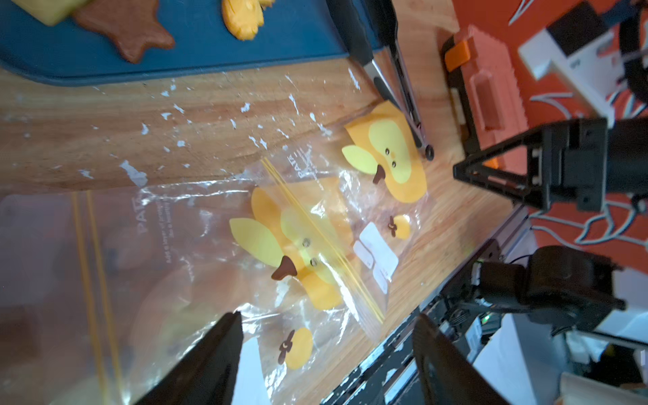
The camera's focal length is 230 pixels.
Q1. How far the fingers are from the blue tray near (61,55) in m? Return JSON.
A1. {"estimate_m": 0.225}

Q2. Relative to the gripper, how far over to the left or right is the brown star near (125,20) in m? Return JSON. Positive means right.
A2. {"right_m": -0.142}

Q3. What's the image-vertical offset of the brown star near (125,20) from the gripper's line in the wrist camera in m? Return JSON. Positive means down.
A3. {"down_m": -0.119}

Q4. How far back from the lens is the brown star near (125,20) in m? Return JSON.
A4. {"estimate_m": 0.158}

